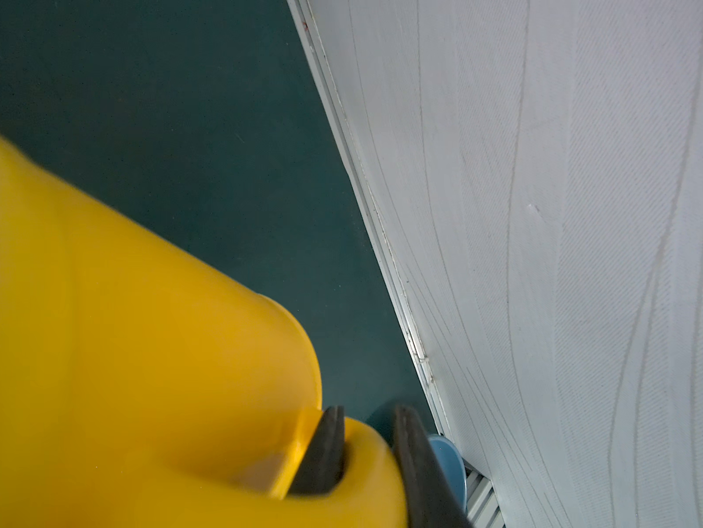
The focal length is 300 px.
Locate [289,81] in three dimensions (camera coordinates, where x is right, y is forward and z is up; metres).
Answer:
(-0.062, 0.299, 0.173)

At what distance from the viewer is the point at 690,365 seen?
195mm

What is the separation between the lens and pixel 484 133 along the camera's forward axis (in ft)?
0.83

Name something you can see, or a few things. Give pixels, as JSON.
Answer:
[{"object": "thin handle", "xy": [366, 461]}]

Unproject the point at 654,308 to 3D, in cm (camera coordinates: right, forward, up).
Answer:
(21.4, 20.0, -2.9)

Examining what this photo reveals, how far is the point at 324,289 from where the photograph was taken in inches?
11.93

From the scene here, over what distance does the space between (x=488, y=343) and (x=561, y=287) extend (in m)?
0.11

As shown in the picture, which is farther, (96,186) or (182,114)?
(182,114)

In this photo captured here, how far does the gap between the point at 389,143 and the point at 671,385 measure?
1.040 ft

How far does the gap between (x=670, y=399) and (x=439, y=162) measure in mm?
256

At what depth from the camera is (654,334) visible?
20.5 centimetres

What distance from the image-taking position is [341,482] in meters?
0.07

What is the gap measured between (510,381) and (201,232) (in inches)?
13.54

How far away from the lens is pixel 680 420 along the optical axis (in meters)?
0.21

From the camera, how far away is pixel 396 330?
0.35 metres

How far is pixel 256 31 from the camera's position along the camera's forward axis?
284mm

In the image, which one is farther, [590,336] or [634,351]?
[590,336]

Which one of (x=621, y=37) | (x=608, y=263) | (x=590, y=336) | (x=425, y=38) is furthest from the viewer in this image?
(x=425, y=38)
